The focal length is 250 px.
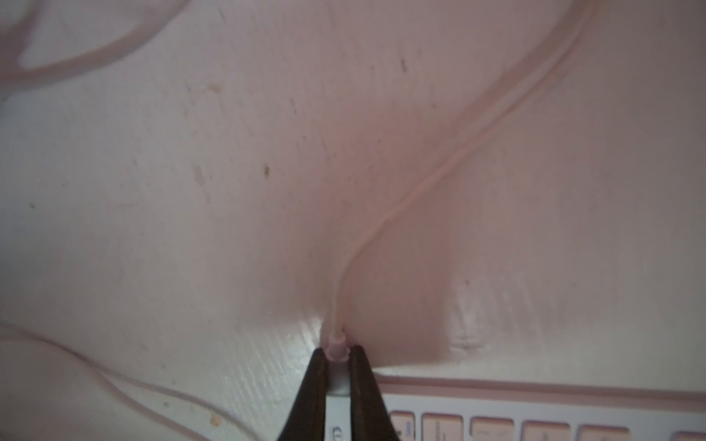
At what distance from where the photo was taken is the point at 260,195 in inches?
3.44

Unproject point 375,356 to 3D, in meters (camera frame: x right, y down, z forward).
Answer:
(0.013, 0.050, 0.096)

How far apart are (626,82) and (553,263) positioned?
0.048 m

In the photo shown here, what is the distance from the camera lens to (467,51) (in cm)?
6.8

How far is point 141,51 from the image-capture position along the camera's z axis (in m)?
0.081

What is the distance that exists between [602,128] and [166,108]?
0.435 feet

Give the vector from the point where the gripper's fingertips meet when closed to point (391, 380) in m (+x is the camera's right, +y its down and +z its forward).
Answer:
(0.019, 0.009, 0.003)

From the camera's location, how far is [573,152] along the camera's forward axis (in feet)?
0.228

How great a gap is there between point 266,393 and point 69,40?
5.70 inches

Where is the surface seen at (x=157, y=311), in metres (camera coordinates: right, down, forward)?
(-0.080, 0.037, 0.107)

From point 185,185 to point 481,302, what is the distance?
11.2 cm

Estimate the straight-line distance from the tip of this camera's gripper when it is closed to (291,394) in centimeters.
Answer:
3.3

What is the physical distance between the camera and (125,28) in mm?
80

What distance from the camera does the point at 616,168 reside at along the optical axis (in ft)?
0.226

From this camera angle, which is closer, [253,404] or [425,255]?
[425,255]

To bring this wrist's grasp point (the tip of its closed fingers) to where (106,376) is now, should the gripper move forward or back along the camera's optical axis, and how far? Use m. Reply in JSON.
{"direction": "forward", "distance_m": 0.028}

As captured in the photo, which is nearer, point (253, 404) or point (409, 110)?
point (409, 110)

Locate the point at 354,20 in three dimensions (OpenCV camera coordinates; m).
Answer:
(0.004, -0.053, 0.070)

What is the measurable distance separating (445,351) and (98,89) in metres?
0.152

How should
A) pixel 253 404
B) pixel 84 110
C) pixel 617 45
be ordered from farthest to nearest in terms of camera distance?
pixel 253 404, pixel 84 110, pixel 617 45

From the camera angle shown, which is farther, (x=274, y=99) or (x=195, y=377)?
(x=195, y=377)

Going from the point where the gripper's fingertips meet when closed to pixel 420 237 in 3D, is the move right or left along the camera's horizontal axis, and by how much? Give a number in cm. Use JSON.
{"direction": "right", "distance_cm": 2.6}

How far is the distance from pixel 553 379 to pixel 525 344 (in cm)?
1.6

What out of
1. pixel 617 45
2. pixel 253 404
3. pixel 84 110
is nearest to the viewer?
pixel 617 45

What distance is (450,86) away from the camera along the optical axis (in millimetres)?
70

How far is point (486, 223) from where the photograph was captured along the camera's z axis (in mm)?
78

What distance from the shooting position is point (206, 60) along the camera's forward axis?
7.9 centimetres
